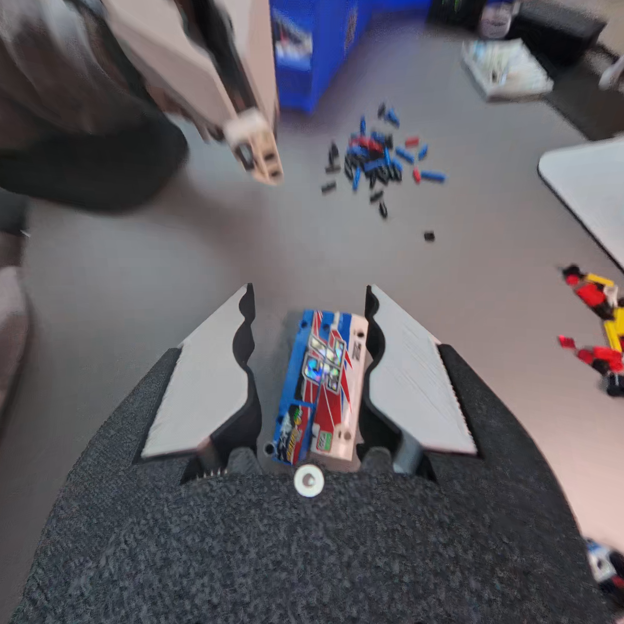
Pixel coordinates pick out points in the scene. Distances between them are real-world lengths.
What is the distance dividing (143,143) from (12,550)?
0.316m

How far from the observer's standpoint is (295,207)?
0.247 m

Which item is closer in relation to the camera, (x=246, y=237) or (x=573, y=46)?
(x=246, y=237)

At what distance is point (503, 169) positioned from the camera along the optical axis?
0.273 m

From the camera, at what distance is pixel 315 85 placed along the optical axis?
0.275 metres

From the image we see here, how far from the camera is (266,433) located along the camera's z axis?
16.8 centimetres

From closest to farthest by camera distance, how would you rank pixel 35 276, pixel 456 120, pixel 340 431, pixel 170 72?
pixel 170 72 < pixel 340 431 < pixel 35 276 < pixel 456 120

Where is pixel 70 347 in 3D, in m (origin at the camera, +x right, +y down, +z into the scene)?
(-0.175, 0.026, 0.189)

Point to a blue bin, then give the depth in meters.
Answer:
[314, 50], 0.239 meters

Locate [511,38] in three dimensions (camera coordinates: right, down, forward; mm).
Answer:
(291, -400, 383)

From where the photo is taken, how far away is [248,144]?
91mm

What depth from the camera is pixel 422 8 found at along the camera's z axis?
1.371ft

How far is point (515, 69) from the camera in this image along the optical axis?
33.1 centimetres

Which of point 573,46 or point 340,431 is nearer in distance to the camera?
point 340,431

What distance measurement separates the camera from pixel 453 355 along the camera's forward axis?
88 mm

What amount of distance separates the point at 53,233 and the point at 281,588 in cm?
31.3

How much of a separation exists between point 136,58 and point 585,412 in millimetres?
310

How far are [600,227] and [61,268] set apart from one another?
471 millimetres
